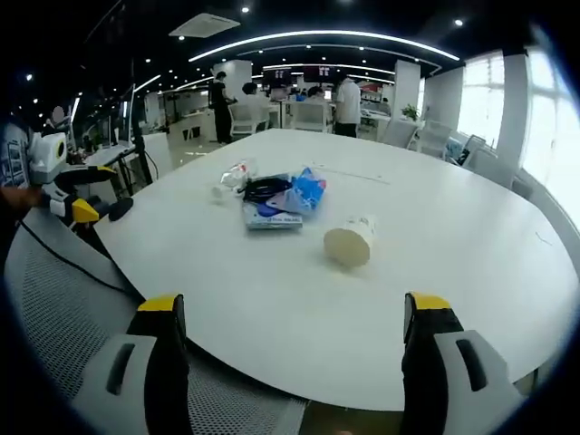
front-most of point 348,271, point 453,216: point 348,271
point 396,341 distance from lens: 17.4 cm
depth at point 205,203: 43.3 cm
